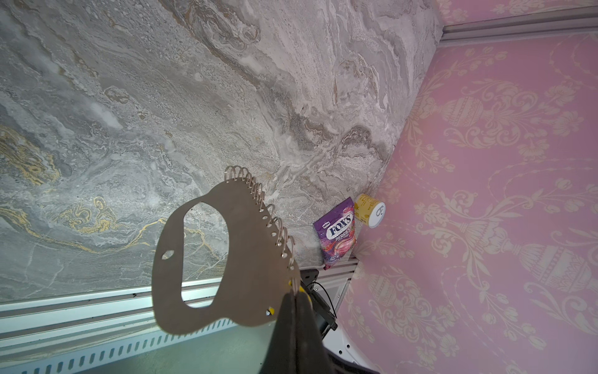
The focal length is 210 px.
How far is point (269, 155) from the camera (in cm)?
39.0
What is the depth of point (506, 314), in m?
0.48
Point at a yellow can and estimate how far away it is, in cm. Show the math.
Position in the image: (370, 208)
Opposite edges: (354, 203), (382, 217)
Apparent size = sqrt((382 - 354)^2 + (217 - 203)^2) = 31 px
Real size: about 8.9 cm
Depth = focal length * real size / apparent size = 210 * 8.9 / 31 = 60.3 cm
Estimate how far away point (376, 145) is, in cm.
58.3
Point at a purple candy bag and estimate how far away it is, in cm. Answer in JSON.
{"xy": [335, 226], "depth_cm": 55.4}
